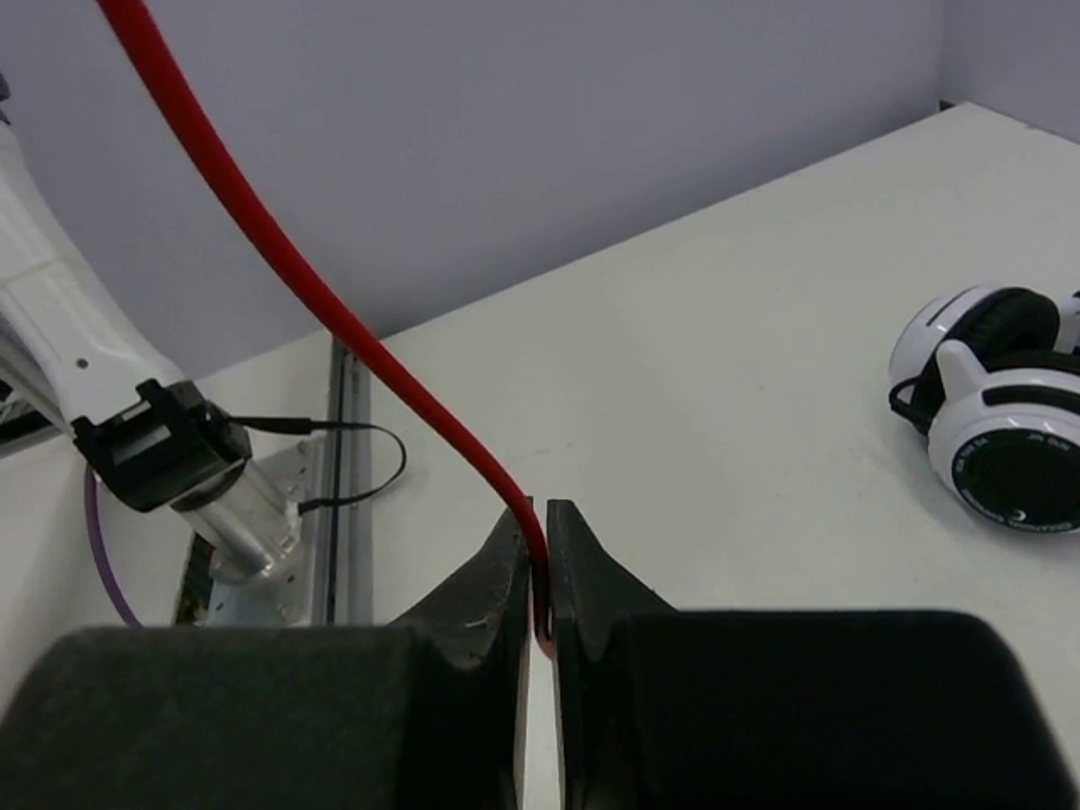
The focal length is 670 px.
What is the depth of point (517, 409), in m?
0.574
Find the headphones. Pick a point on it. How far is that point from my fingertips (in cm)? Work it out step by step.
Where the fingertips would meet: at (539, 514), depth: about 14.9 cm
Headphones: at (984, 367), depth: about 33.9 cm
Forward = object depth - fingertip depth = 33.9 - 14.9 = 19.0 cm
Right of the fingertips: about 22.7 cm
Down from the fingertips: about -4.5 cm
Total distance = sqrt(forward^2 + right^2 + down^2) = sqrt(19.0^2 + 22.7^2 + (-4.5)^2) = 29.9 cm
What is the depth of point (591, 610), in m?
0.085
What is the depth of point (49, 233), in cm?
40.0
